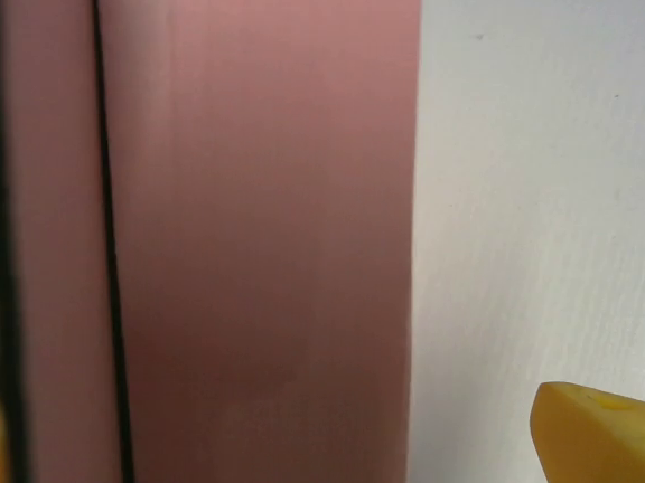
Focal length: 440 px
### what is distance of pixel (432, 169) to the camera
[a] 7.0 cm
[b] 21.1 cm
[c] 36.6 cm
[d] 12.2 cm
[b]

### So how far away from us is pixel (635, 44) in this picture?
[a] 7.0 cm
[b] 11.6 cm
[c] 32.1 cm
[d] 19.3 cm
[d]

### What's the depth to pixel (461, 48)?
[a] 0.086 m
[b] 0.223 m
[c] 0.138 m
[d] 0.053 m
[b]

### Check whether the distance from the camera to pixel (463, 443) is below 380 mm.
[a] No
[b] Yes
[b]

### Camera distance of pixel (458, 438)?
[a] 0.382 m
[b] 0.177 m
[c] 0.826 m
[b]

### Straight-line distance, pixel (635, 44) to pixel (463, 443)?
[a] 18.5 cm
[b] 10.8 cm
[a]

